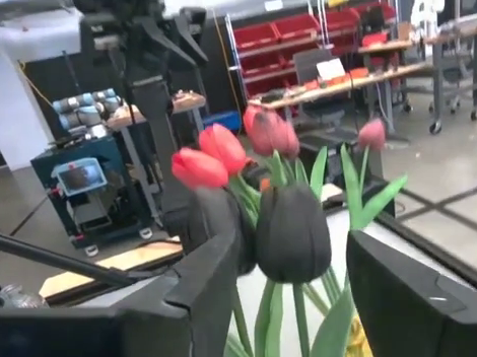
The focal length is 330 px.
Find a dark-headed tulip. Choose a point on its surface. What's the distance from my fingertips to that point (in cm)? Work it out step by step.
Where the fingertips would meet: pixel (294, 239), depth ≈ 10.9 cm
Dark-headed tulip: pixel (292, 233), depth ≈ 13.4 cm
Ahead = object depth - fingertip depth = 13.4 - 10.9 = 2.5 cm
Right of the fingertips ≈ 0.2 cm
Down from the fingertips ≈ 0.2 cm
Total distance = √(ahead² + right² + down²) = √(2.5² + 0.2² + 0.2²) = 2.5 cm
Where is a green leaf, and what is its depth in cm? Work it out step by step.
Pixel: (330, 341)
Opposite edges: (321, 324), (349, 331)
Size in pixels = √((349 - 321)² + (331 - 324)²) = 29 px
Actual size ≈ 1.2 cm
Depth = focal length · actual size / size in pixels = 330 · 1.2 / 29 = 13.7 cm
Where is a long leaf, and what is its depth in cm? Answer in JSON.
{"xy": [380, 201], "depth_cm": 36.0}
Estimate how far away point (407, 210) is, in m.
2.288
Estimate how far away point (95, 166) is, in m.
2.404
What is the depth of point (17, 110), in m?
4.262
